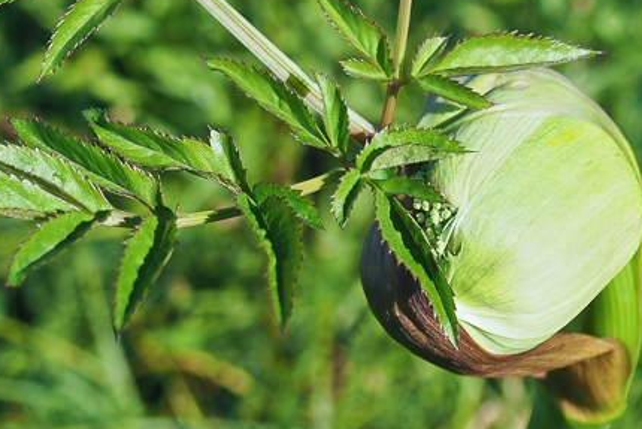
the unopened flower bud camera distance:
22 cm
the point at (x=602, y=322) camera distance:
24 cm
the point at (x=491, y=174) camera distance:
22 cm
the point at (x=491, y=129) camera distance:
23 cm
the point at (x=463, y=210) camera distance:
22 cm
the point at (x=491, y=174) ↔ the unopened flower bud near (x=532, y=244) distance:
1 cm
